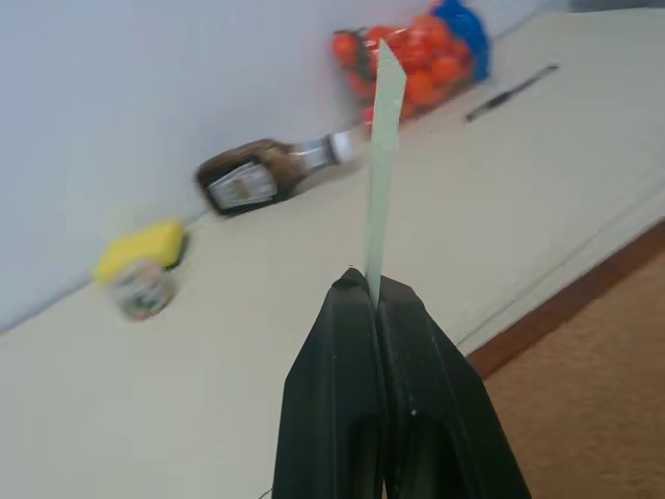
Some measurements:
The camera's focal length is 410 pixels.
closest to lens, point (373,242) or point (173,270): Point (373,242)
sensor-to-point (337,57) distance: 54.9 cm
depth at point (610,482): 17.7 cm
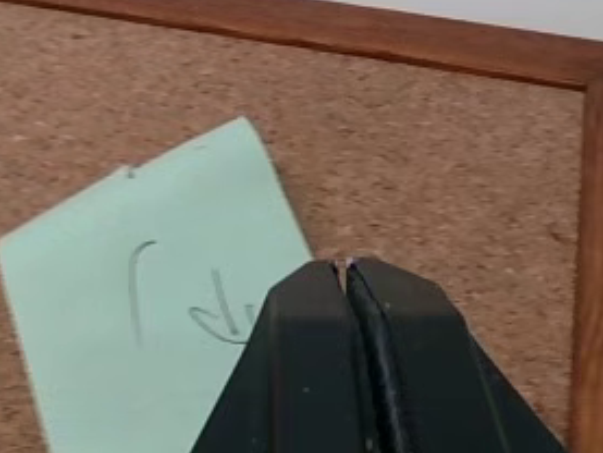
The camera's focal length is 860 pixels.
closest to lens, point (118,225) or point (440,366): Point (440,366)
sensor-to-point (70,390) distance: 13.5 cm
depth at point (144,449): 12.8 cm
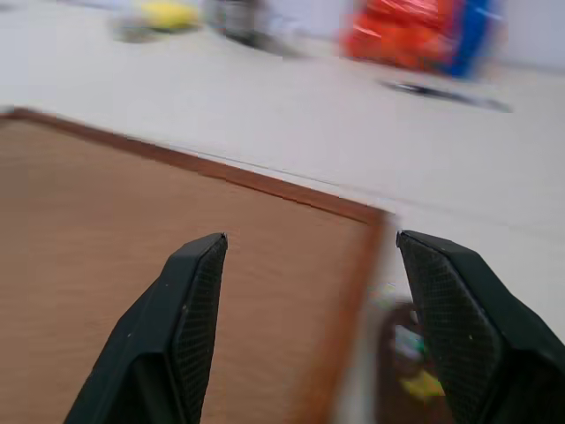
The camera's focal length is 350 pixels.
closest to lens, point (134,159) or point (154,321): Point (154,321)
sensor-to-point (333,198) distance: 25.2 cm
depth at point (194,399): 6.8 cm
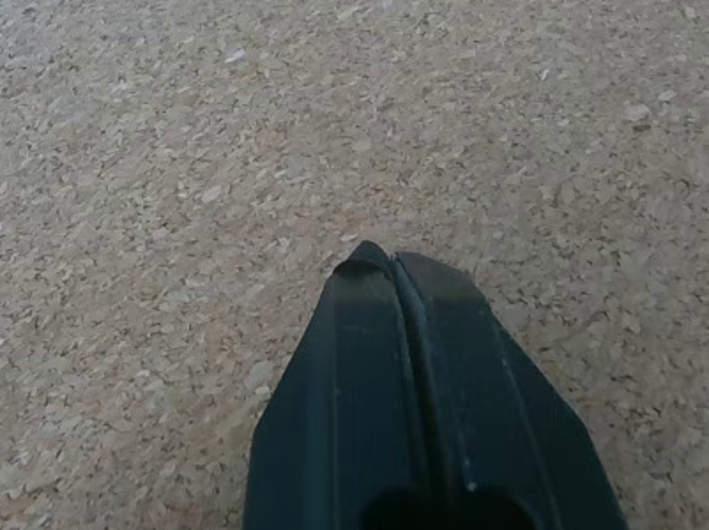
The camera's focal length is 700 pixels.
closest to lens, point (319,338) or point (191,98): Point (319,338)
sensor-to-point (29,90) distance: 13.9 cm
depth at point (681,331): 9.8 cm
